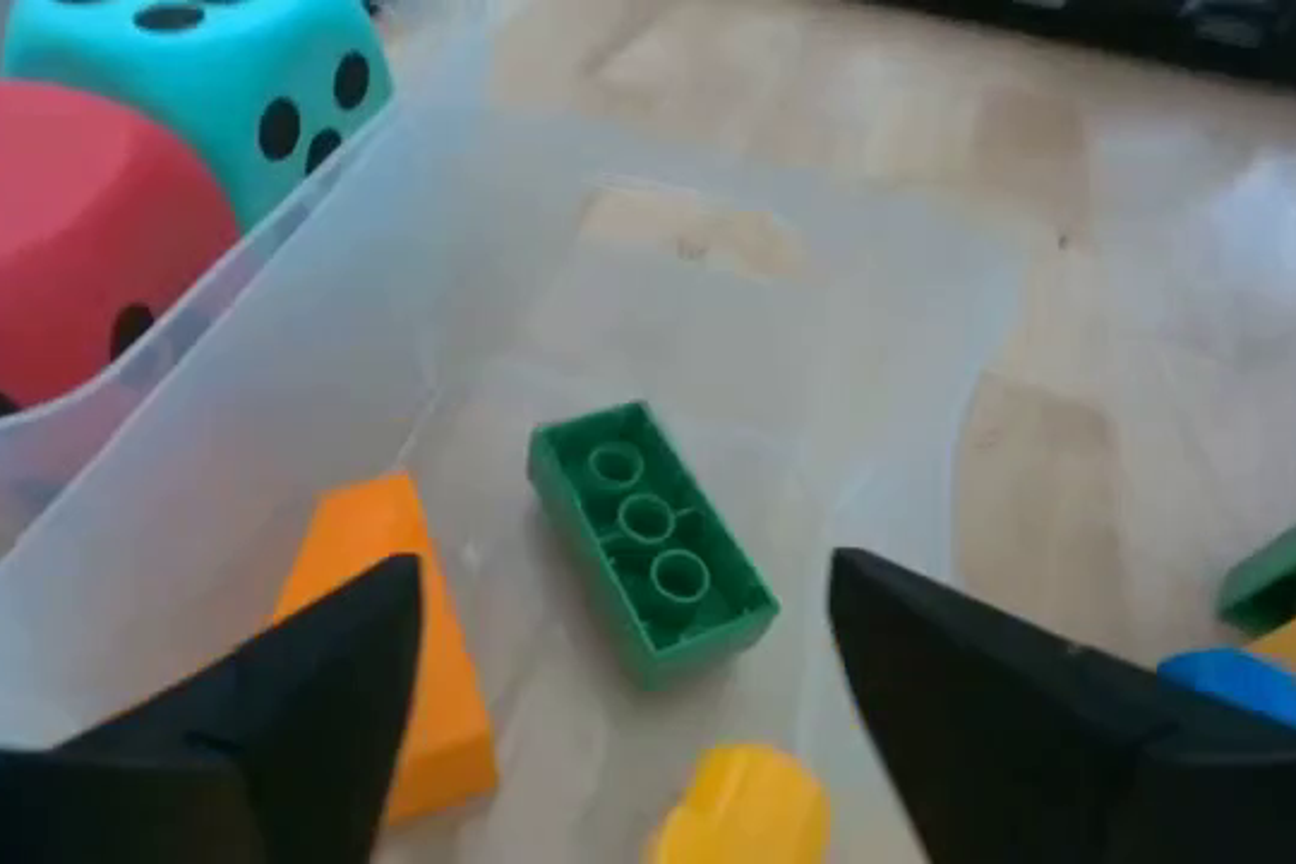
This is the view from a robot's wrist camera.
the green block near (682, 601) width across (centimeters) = 3.2
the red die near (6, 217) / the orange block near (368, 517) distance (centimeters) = 9.0
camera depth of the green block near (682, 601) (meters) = 0.168
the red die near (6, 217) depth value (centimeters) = 14.7
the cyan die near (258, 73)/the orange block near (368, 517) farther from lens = cyan die
